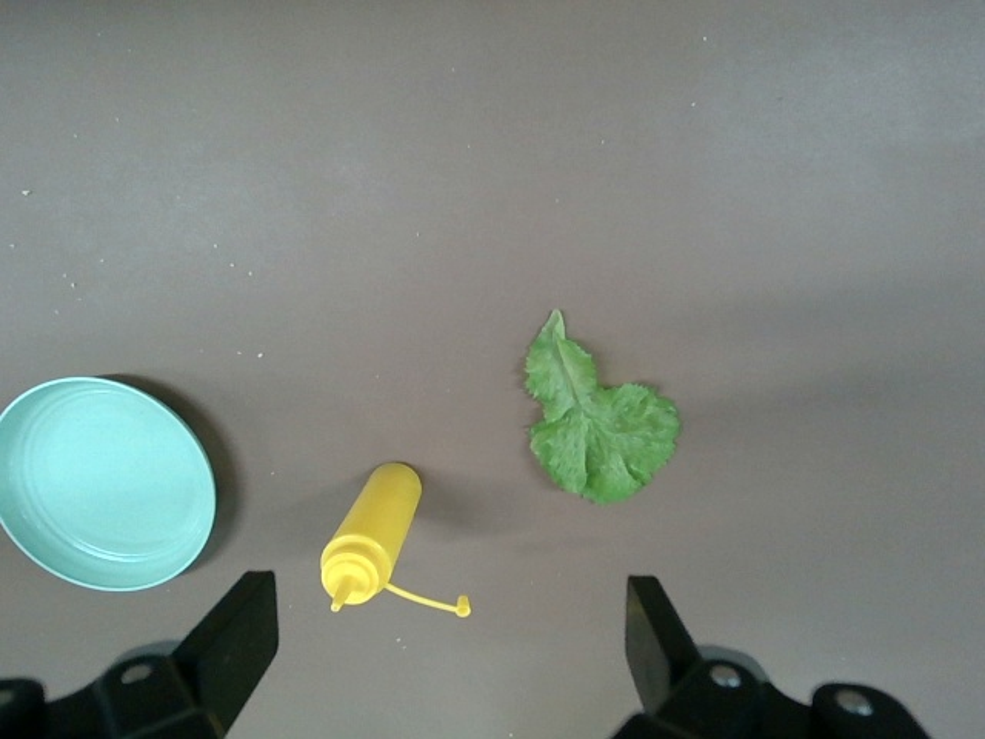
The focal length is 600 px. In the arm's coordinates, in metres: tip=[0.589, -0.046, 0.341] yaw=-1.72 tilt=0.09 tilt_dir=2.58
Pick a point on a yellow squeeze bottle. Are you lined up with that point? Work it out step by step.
Yellow squeeze bottle: pixel (360, 555)
Where the gripper would land: (494, 361)
Offset right in the image ≈ -0.083 m
Offset up in the image ≈ -0.099 m
Image right, in the arm's axes = (cos(yaw), sin(yaw)) = (cos(-1.72), sin(-1.72)) = (-0.149, -0.989)
Image up, in the arm's axes = (-sin(yaw), cos(yaw)) = (0.989, -0.149)
Move = offset right · image right + offset up · image up = -0.083 · (-0.149, -0.989) + (-0.099) · (0.989, -0.149) = (-0.086, 0.097) m
New position = tip + move = (0.589, -0.046) + (-0.086, 0.097) = (0.503, 0.051) m
Distance to move = √((-0.086)² + 0.097²) = 0.130 m
Lined up (within 0.02 m)? 0.130 ≥ 0.02, so no
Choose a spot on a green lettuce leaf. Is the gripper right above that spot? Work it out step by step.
Green lettuce leaf: pixel (604, 439)
Where the gripper would land: (494, 361)
Offset right in the image ≈ 0.093 m
Offset up in the image ≈ -0.066 m
Image right, in the arm's axes = (cos(yaw), sin(yaw)) = (cos(-1.72), sin(-1.72)) = (-0.149, -0.989)
Image up, in the arm's axes = (-sin(yaw), cos(yaw)) = (0.989, -0.149)
Move = offset right · image right + offset up · image up = 0.093 · (-0.149, -0.989) + (-0.066) · (0.989, -0.149) = (-0.079, -0.082) m
New position = tip + move = (0.589, -0.046) + (-0.079, -0.082) = (0.510, -0.128) m
Distance to move = √((-0.079)² + (-0.082)²) = 0.114 m
Lined up (within 0.02 m)? 0.114 ≥ 0.02, so no
